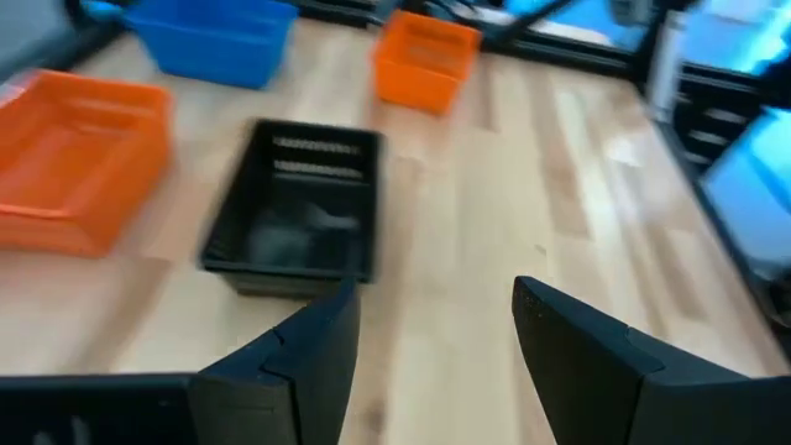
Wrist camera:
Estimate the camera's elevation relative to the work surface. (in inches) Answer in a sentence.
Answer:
It's 10.6 inches up.
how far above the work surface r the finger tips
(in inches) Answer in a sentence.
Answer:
I'd estimate 7.0 inches.
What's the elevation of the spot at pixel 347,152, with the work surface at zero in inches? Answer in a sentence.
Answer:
It's 1.5 inches up.
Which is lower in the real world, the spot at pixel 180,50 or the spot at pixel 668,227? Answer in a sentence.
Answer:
The spot at pixel 668,227 is lower.
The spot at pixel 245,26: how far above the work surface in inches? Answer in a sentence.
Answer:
Its height is 1.2 inches.
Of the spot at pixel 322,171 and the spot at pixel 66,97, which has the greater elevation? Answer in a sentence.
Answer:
The spot at pixel 66,97 is higher.
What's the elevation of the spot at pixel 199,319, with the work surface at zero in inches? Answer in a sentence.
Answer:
It's 0.0 inches up.
